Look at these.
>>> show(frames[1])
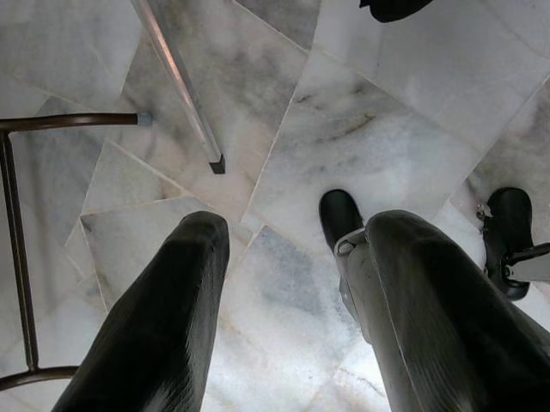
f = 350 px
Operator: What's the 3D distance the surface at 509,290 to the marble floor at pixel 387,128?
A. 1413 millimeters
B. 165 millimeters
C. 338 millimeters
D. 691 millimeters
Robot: C. 338 millimeters
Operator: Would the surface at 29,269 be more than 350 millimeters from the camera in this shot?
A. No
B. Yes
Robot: B. Yes
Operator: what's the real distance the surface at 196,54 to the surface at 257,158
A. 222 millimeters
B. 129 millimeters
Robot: A. 222 millimeters
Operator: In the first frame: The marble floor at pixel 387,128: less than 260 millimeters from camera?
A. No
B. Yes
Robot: A. No
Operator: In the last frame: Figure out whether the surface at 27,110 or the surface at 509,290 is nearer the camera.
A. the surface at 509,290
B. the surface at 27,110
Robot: A. the surface at 509,290
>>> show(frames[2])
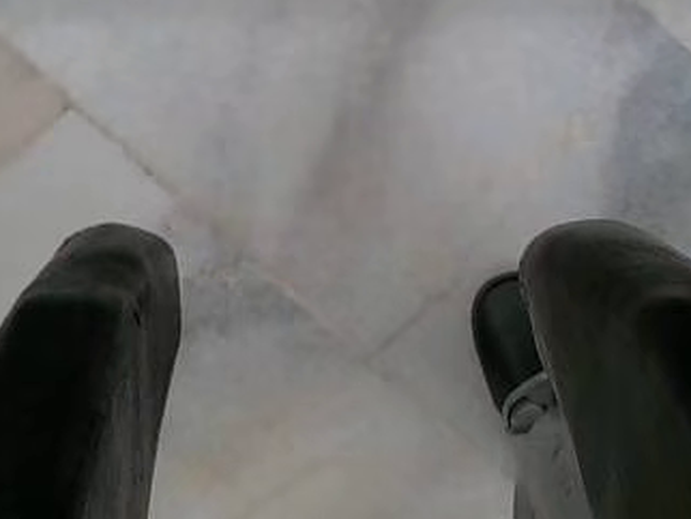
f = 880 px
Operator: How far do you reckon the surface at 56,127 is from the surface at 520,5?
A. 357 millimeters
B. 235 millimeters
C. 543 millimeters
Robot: A. 357 millimeters
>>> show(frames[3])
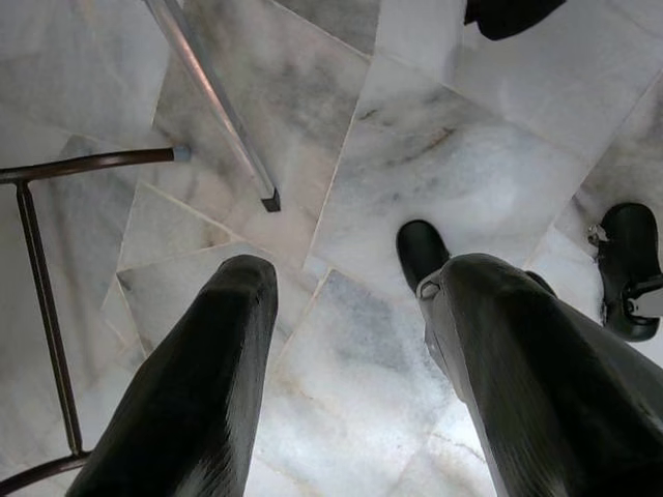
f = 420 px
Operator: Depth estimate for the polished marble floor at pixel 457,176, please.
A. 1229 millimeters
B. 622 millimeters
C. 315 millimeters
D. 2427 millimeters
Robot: B. 622 millimeters
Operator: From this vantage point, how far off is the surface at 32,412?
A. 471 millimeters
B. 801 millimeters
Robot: B. 801 millimeters
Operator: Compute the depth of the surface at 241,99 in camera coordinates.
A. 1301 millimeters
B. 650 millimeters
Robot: B. 650 millimeters
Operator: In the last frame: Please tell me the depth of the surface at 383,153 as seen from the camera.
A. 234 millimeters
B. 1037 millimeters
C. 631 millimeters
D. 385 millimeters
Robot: C. 631 millimeters
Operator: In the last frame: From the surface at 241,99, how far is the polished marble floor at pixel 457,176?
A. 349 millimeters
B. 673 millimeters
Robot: A. 349 millimeters
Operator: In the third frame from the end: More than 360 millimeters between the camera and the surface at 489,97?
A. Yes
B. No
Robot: A. Yes
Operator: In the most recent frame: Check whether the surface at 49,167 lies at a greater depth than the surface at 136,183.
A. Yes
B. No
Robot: B. No
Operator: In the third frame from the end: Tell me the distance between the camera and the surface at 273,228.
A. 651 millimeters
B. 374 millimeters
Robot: A. 651 millimeters
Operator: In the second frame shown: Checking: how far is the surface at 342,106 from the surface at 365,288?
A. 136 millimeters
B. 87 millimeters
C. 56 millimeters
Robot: A. 136 millimeters
